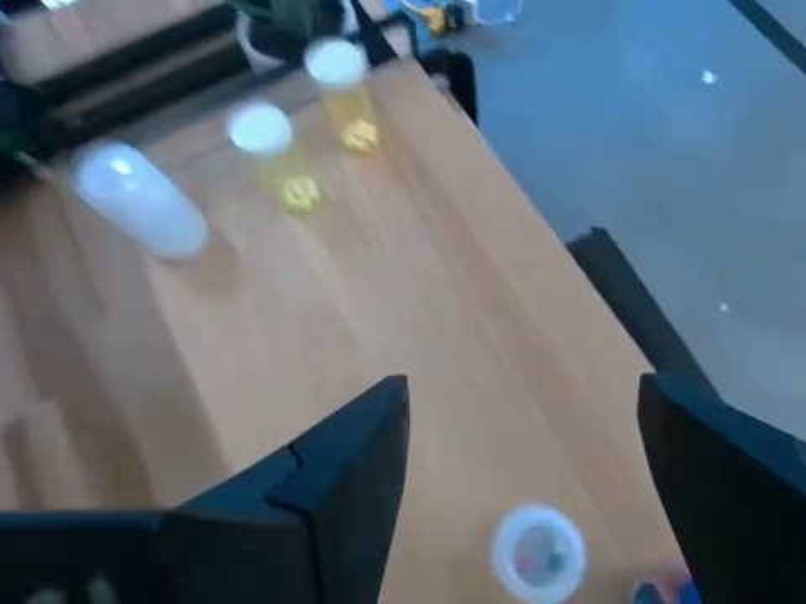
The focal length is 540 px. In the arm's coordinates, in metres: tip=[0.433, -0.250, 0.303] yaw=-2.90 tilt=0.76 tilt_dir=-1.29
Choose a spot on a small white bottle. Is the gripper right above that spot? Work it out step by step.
Small white bottle: pixel (125, 187)
Spot straight below the gripper: (514, 475)
Offset right in the image: about -0.175 m
Offset up in the image: about 0.117 m
Image right, in the arm's axes = (cos(yaw), sin(yaw)) = (cos(-2.90), sin(-2.90)) = (-0.971, -0.239)
Image up, in the arm's axes = (-sin(yaw), cos(yaw)) = (0.239, -0.971)
Move = offset right * image right + offset up * image up = -0.175 * (-0.971, -0.239) + 0.117 * (0.239, -0.971) = (0.198, -0.072) m
New position = tip + move = (0.433, -0.250) + (0.198, -0.072) = (0.631, -0.322) m
Distance to move = sqrt(0.198^2 + (-0.072)^2) = 0.211 m
Lined up (within 0.02 m)? 0.211 >= 0.02, so no
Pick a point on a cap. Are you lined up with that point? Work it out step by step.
Cap: pixel (259, 124)
Spot straight below the gripper: (514, 475)
Offset right in the image: about -0.115 m
Offset up in the image: about 0.146 m
Image right, in the arm's axes = (cos(yaw), sin(yaw)) = (cos(-2.90), sin(-2.90)) = (-0.971, -0.239)
Image up, in the arm's axes = (-sin(yaw), cos(yaw)) = (0.239, -0.971)
Move = offset right * image right + offset up * image up = -0.115 * (-0.971, -0.239) + 0.146 * (0.239, -0.971) = (0.147, -0.114) m
New position = tip + move = (0.433, -0.250) + (0.147, -0.114) = (0.580, -0.364) m
Distance to move = sqrt(0.147^2 + (-0.114)^2) = 0.186 m
Lined up (within 0.02 m)? 0.186 >= 0.02, so no
